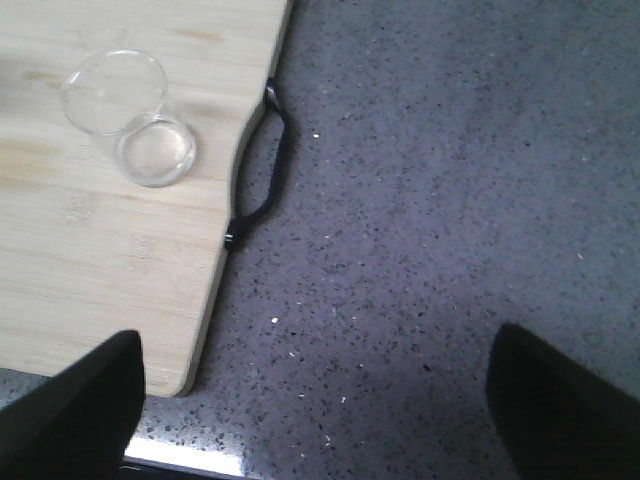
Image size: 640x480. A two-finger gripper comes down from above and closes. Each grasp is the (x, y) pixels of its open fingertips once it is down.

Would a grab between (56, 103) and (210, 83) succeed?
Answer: Yes

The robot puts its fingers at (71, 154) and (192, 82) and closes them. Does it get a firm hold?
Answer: Yes

